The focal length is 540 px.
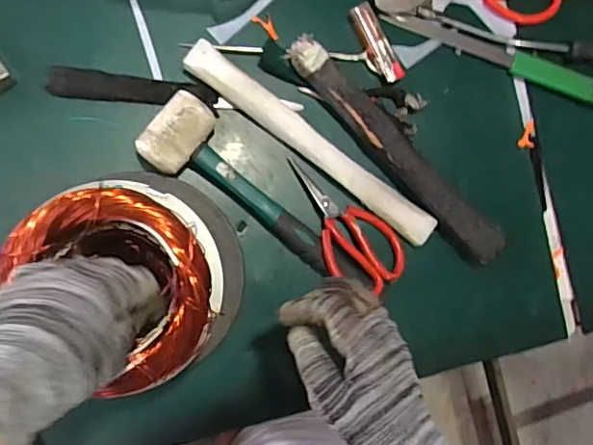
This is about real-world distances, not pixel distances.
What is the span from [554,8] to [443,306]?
13.80 inches

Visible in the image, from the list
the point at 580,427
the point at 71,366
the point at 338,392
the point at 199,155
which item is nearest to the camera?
the point at 71,366

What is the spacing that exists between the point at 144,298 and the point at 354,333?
0.135m

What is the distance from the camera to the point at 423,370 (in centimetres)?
55.3

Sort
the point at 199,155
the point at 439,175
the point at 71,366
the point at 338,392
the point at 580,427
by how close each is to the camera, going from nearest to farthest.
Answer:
the point at 71,366
the point at 338,392
the point at 199,155
the point at 439,175
the point at 580,427

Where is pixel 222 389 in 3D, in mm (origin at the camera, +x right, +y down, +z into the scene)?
(-74, 168, 539)

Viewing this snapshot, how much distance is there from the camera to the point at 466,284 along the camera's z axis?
557 millimetres

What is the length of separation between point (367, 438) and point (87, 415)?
287 mm

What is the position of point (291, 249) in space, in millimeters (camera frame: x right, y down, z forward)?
(-5, 27, 531)

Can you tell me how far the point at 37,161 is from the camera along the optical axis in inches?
20.88

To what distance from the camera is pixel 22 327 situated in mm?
274

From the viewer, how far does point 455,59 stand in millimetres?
577

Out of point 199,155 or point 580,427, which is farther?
point 580,427

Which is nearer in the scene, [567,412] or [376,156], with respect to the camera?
[376,156]

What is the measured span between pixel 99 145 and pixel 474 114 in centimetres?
39.6

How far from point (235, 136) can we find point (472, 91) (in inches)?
10.26

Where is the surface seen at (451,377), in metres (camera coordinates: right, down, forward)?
(0.393, 0.391, 1.353)

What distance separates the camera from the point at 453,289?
0.555 metres

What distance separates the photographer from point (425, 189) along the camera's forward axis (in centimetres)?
53.6

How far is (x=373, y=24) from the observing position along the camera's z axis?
21.93 inches

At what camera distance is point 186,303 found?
0.362m

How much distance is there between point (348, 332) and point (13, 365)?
0.191 metres

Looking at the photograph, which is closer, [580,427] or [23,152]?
[23,152]
